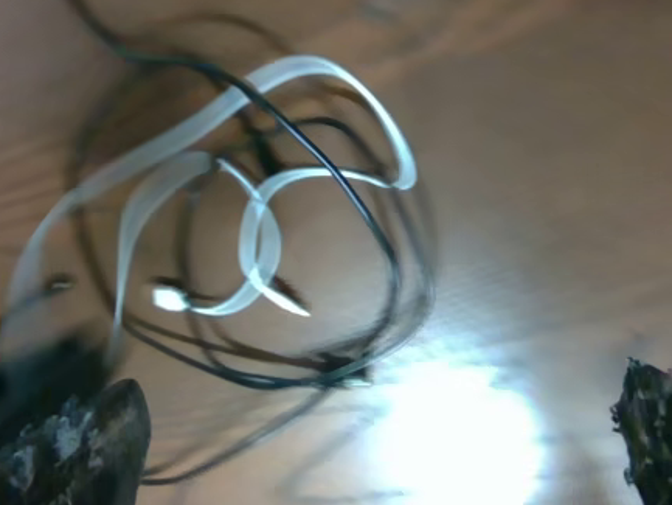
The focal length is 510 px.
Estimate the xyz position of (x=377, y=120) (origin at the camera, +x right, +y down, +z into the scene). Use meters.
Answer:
(0.025, -0.077, 0.292)

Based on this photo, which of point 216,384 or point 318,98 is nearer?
point 318,98

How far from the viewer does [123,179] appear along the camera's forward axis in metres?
0.35

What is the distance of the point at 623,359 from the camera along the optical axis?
0.28 metres

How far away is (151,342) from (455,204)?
23.2cm

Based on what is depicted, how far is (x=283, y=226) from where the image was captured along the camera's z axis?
1.053 ft

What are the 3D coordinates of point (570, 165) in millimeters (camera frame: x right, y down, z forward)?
(129, -48, 268)

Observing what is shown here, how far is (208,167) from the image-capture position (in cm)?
32.7

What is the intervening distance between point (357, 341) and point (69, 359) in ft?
0.55

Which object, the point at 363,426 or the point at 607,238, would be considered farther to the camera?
the point at 363,426

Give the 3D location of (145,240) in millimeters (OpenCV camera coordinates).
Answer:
(-129, -9, 351)

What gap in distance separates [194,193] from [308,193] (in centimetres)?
7.8

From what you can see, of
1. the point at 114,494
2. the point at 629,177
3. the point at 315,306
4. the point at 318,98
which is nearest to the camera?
the point at 114,494

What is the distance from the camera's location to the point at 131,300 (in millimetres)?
363

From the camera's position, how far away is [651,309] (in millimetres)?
270

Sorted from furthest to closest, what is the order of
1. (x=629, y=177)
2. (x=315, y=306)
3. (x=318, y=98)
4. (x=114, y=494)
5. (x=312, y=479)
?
1. (x=312, y=479)
2. (x=315, y=306)
3. (x=318, y=98)
4. (x=629, y=177)
5. (x=114, y=494)

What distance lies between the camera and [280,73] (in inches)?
11.92

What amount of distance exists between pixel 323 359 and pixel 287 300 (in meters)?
0.04

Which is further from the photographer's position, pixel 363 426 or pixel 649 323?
pixel 363 426

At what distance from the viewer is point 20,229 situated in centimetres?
37.7

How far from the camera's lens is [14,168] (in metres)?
0.37

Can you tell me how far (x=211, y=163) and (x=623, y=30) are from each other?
0.25 meters

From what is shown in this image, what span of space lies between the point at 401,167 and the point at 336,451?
0.635ft
